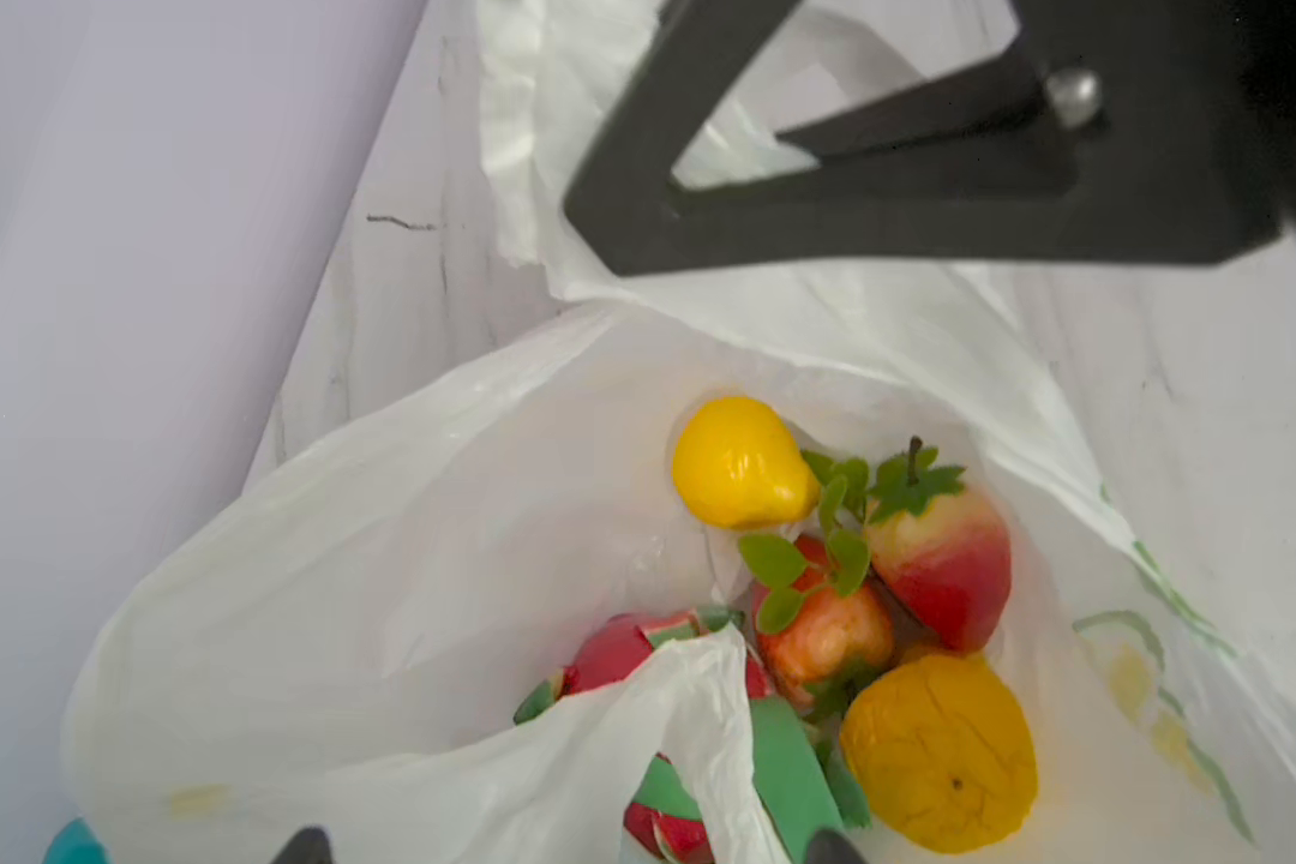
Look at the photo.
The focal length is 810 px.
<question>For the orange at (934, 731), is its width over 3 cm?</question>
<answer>yep</answer>
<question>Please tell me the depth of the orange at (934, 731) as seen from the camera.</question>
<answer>The camera is 28.2 cm from the orange at (934, 731).</answer>
